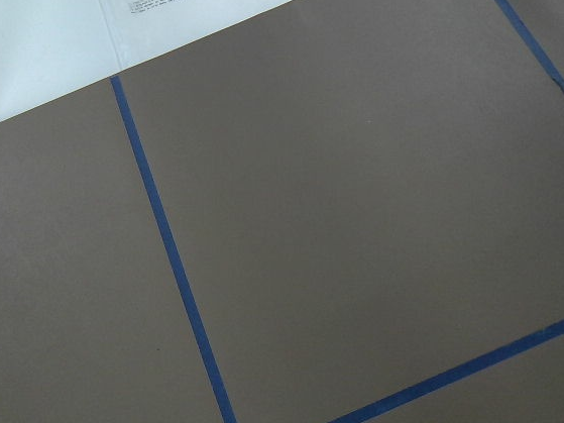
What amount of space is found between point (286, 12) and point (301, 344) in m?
0.344

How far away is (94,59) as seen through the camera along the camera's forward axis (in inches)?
24.94

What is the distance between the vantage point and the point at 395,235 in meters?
0.424

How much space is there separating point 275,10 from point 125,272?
1.035ft

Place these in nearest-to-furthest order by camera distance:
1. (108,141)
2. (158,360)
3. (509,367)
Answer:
(509,367)
(158,360)
(108,141)

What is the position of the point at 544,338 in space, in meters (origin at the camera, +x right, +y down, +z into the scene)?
(0.215, 0.104, 0.388)

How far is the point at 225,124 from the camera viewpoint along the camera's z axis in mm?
473

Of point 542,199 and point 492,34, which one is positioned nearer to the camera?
point 542,199

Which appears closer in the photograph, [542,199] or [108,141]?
[542,199]

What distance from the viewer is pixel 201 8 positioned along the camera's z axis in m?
0.637

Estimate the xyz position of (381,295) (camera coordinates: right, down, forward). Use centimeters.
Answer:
(8.7, 7.3, 41.1)

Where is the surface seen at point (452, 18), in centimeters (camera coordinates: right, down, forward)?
(17.5, -19.8, 48.2)

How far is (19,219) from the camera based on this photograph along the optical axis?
466mm

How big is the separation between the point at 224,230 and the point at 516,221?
0.861 ft

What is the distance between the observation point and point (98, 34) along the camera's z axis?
0.645m

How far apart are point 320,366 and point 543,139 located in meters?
0.291

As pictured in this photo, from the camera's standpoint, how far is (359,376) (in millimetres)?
394

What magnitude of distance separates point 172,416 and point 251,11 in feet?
1.636

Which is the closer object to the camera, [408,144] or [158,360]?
[158,360]

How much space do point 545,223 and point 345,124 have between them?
200 mm

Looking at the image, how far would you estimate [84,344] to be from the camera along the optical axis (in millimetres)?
424

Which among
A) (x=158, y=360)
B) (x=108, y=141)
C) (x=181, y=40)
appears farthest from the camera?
(x=181, y=40)

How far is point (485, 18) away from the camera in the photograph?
478 millimetres
